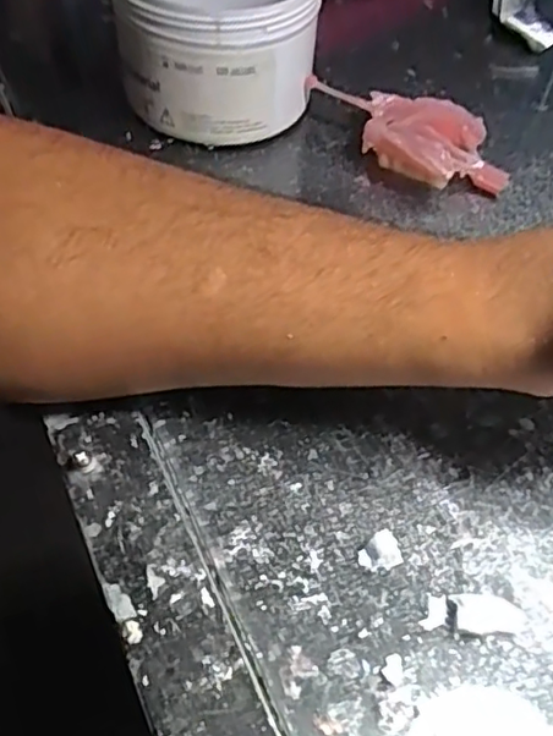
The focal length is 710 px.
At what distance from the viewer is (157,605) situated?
0.676 ft

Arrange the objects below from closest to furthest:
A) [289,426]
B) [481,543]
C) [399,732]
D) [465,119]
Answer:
[399,732], [481,543], [289,426], [465,119]

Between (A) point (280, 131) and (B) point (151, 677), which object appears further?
(A) point (280, 131)

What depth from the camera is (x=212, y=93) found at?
0.328m

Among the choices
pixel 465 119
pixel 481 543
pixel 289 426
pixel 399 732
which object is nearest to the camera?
pixel 399 732

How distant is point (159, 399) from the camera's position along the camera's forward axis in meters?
0.252

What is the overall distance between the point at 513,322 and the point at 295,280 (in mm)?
62

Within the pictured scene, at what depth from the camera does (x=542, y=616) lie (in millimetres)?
208

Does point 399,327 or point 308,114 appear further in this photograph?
point 308,114

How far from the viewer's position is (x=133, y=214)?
0.718 feet

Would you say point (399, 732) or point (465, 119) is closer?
point (399, 732)

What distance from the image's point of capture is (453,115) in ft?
1.157

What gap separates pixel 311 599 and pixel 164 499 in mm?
60

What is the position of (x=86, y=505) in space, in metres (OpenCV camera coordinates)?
(-0.062, 0.045, 0.227)

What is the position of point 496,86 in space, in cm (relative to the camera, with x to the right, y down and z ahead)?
(11.9, -15.0, 40.9)

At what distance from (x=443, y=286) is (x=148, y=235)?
0.285 ft

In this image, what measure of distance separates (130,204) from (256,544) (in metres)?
0.110

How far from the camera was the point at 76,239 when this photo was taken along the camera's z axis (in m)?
0.214

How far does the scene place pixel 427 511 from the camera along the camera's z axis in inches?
9.06

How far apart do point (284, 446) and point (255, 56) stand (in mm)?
173

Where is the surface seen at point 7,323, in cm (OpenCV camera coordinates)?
(-7.8, -1.2, 21.3)

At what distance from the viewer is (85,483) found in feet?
0.762
